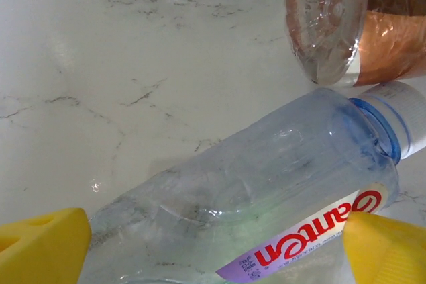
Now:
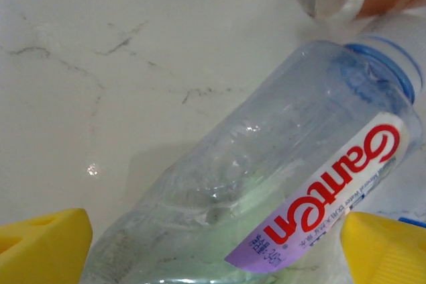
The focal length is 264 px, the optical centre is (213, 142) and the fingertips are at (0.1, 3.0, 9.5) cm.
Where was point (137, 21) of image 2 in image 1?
[158, 78]
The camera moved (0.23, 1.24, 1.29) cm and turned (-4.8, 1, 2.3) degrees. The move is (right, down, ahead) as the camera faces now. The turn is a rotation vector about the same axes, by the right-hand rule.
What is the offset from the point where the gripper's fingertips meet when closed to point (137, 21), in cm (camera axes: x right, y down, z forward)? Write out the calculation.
In image 1: (158, 78)
Lens distortion: small
Corrected for the turn = (158, 78) rotated by (4.8, -1, -2.3) degrees = (149, 56)
Shift in y = 56 - 21 = 35 px
Pixels from centre = 56 - 142 = -86 px
Depth = (focal length * move down - pixels from centre * move ahead) / shift = (264 * 1.24 - (-86) * 1.29) / 35 = (327.36 - (-110.94)) / 35 = 438.3 / 35 = 12.5 cm
Right of the camera = (x - centre x) * depth / focal length = (137 - 213) * 12.5 / 264 = -3.6 cm
Down from the camera = (y - centre y) * depth / focal length = (21 - 142) * 12.5 / 264 = -5.7 cm
From the fingertips = (right, down, depth) - fingertips = (-3.6, -5.7, 12.5) - (0.1, 3.0, 9.5) = (-3.7, -8.7, 3.0) cm
Between the fingers? no
